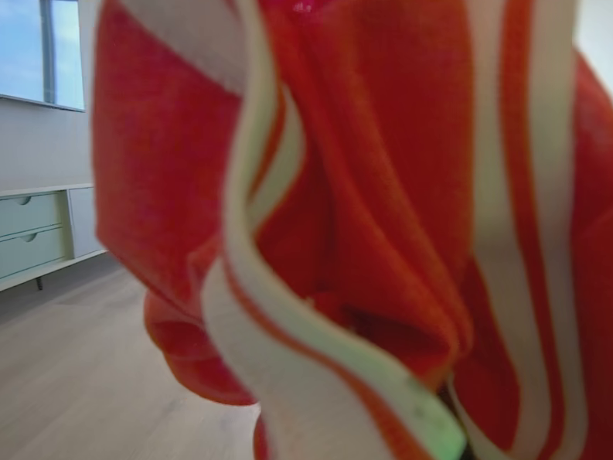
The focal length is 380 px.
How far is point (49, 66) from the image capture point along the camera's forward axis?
6.672 feet

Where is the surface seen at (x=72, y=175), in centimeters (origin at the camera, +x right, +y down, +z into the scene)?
(-125.9, -29.4, 230.3)

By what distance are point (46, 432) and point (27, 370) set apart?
0.36m

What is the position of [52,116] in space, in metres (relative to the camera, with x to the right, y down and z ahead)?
(-1.275, -0.579, 2.155)

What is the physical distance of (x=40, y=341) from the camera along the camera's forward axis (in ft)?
4.85

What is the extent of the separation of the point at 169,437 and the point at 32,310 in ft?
3.74

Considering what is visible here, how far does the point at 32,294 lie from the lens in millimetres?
1913

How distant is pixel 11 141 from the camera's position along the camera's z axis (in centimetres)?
194.0

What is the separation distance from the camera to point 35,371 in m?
1.29

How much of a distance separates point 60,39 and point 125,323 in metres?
1.50

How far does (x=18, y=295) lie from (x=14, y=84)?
3.056 feet

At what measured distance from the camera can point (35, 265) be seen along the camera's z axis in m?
1.71

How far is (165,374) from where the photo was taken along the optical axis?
1.24 metres

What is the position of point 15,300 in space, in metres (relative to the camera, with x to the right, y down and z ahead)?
(-1.255, 0.307, 1.861)

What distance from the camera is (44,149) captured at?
2.12 meters

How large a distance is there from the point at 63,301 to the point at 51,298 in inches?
4.04

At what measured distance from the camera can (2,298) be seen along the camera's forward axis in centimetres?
188.2
